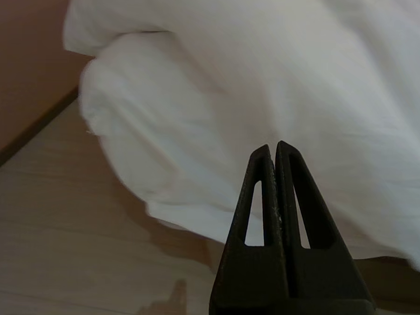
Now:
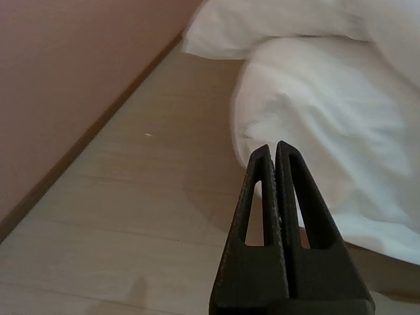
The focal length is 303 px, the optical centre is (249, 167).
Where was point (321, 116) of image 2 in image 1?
[136, 109]
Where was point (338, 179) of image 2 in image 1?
[172, 170]
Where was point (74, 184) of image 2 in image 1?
[6, 180]
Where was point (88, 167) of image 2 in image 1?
[22, 164]
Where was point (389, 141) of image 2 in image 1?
[203, 132]
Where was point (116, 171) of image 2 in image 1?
[48, 168]
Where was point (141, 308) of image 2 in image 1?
[41, 299]
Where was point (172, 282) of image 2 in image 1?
[76, 273]
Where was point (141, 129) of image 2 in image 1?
[79, 127]
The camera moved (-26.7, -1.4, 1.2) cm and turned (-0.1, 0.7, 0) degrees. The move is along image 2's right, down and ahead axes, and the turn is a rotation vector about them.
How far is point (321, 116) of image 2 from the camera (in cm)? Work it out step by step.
Same point in image 1: (136, 109)
Lens distortion: small
Without the rotation = (136, 109) rotated by (0.1, -0.7, 0) degrees = (132, 108)
Parallax in x = 132 - 321 = -189 px
Pixels from centre = 132 - 249 = -117 px
Depth = (focal length * move right - pixels from centre * move ahead) / parallax = (303 * (-26.7) - (-117) * 1.2) / (-189) = (-8090.1 - (-140.4)) / (-189) = -7949.7 / (-189) = 42.1 cm
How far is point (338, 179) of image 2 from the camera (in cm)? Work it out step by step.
Same point in image 1: (172, 170)
Lens distortion: small
Without the rotation = (172, 170) rotated by (0.1, -0.7, 0) degrees = (168, 169)
Parallax in x = 168 - 338 = -170 px
Pixels from centre = 168 - 249 = -81 px
Depth = (focal length * move right - pixels from centre * move ahead) / parallax = (303 * (-26.7) - (-81) * 1.2) / (-170) = (-8090.1 - (-97.2)) / (-170) = -7992.9 / (-170) = 47.0 cm
